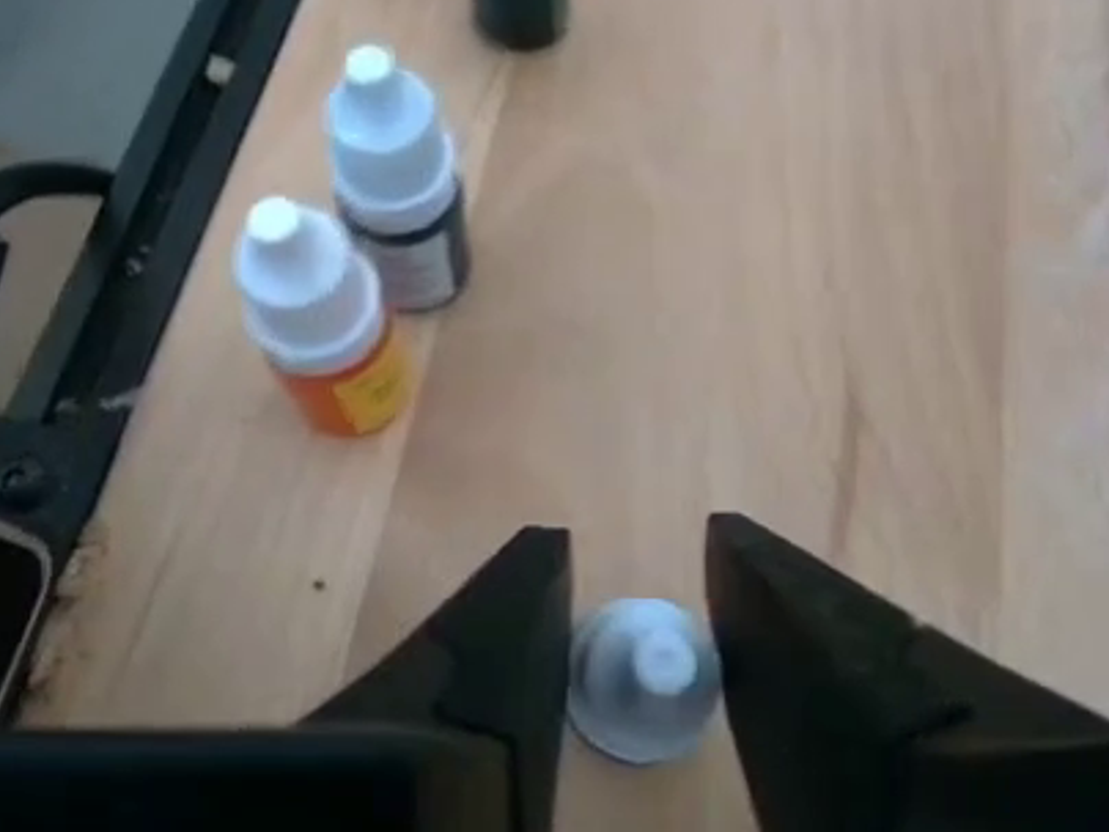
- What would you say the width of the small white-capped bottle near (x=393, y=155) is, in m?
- 0.016 meters
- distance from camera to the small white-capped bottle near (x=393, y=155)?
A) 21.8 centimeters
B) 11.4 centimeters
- B
